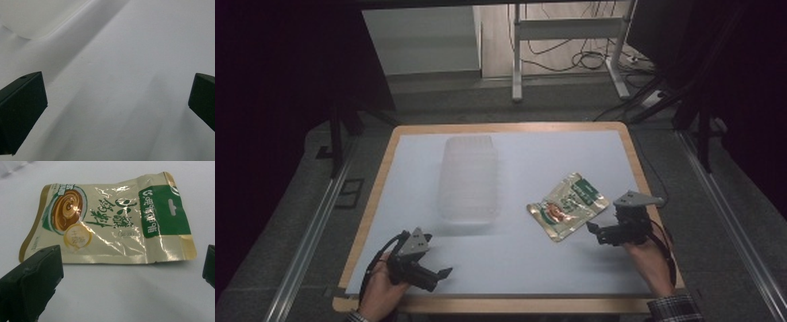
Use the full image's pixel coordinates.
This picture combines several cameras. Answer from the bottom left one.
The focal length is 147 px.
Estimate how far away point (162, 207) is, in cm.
16.0
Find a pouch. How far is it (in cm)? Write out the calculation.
Location: (112, 221)
Opposite edges: (32, 228), (186, 215)
Span in pixels = sqrt((186 - 32)**2 + (228 - 215)**2) = 155 px
Real span ~ 17.3 cm
Depth = focal length * real span / span in pixels = 147 * 17.3 / 155 = 16.4 cm
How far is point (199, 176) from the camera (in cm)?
23.3
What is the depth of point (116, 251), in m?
0.150
